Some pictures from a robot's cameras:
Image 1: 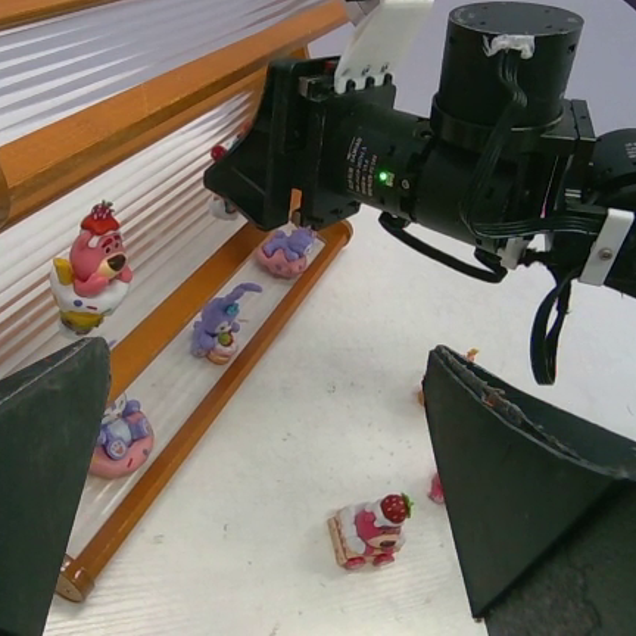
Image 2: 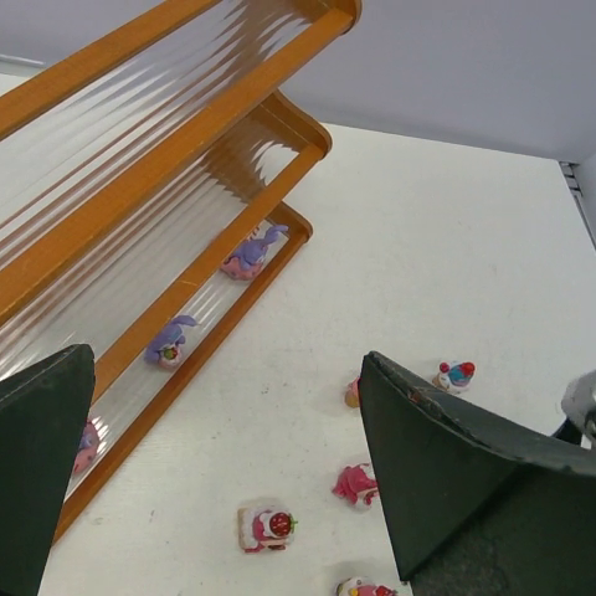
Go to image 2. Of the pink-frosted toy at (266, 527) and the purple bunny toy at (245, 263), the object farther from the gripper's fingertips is the purple bunny toy.
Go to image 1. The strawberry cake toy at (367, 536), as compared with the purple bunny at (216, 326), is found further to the right in the image.
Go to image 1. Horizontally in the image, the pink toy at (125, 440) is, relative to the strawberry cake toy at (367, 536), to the left.
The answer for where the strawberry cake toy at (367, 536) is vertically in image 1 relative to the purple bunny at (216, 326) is down.
